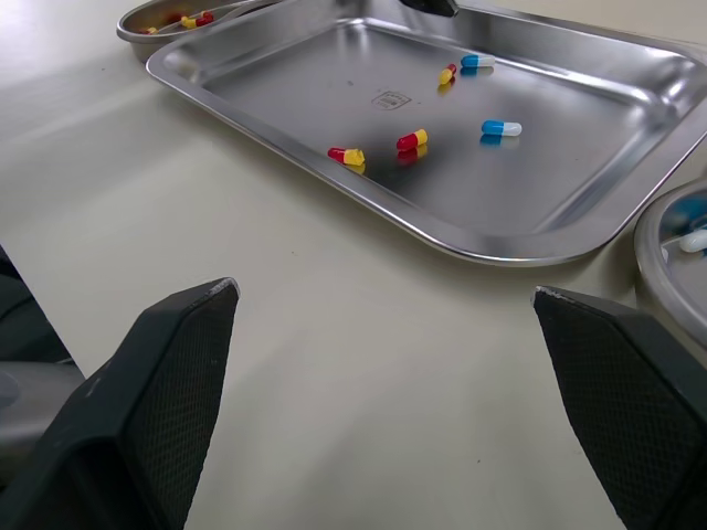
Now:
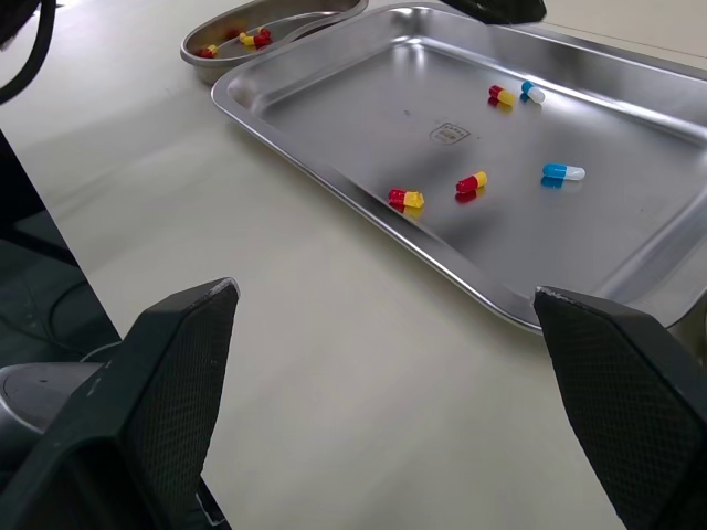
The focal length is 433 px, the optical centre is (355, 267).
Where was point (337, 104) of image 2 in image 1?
[280, 78]
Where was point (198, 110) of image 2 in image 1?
[136, 88]
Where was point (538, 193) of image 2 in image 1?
[479, 148]
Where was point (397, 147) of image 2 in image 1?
[339, 113]
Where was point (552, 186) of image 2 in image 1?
[492, 143]
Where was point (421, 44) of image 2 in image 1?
[364, 24]
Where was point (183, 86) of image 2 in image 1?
[121, 66]
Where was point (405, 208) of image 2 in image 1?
[347, 166]
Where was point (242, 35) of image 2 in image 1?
[184, 19]
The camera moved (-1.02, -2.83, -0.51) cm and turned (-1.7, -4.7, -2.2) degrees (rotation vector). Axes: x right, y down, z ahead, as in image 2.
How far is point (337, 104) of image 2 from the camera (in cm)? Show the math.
Same point in image 1: (280, 78)
Lens distortion: small
Corrected for the turn = (280, 78) rotated by (1.7, 4.7, 2.2) degrees = (323, 62)
Shift in y = 62 - 104 = -42 px
Pixels from centre = 62 - 267 = -205 px
Depth = (focal length * move down - pixels from centre * move ahead) / shift = (433 * (-2.83) - (-205) * (-0.51)) / (-42) = (-1225.39 - 104.55) / (-42) = -1329.94 / (-42) = 31.7 cm
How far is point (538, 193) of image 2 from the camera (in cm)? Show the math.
Same point in image 1: (479, 148)
Lens distortion: small
Corrected for the turn = (479, 148) rotated by (1.7, 4.7, 2.2) degrees = (525, 136)
Shift in y = 136 - 193 = -57 px
Pixels from centre = 136 - 267 = -131 px
Depth = (focal length * move down - pixels from centre * move ahead) / shift = (433 * (-2.83) - (-131) * (-0.51)) / (-57) = (-1225.39 - 66.81) / (-57) = -1292.2 / (-57) = 22.7 cm
